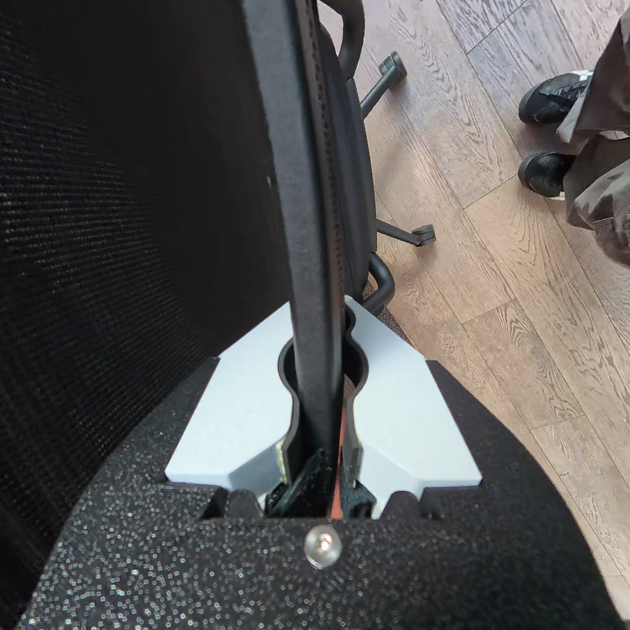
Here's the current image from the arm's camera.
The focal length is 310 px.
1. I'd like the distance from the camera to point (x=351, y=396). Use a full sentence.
By my estimate, point (x=351, y=396) is 82 mm from the camera.
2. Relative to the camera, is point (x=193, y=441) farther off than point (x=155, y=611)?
Yes
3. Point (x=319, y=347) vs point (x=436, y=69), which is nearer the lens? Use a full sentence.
In the depth comparison of point (x=319, y=347) and point (x=436, y=69), the closer one is point (x=319, y=347).
